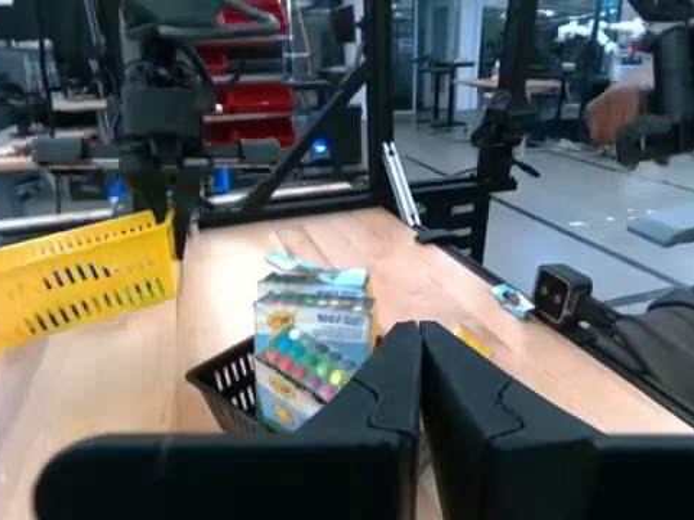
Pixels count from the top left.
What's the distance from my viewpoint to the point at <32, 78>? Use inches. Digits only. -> 92.3
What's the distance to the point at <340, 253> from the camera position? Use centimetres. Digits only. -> 62.7
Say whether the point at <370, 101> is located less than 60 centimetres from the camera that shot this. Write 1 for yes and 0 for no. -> 0
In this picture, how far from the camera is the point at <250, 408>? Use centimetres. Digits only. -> 34.0
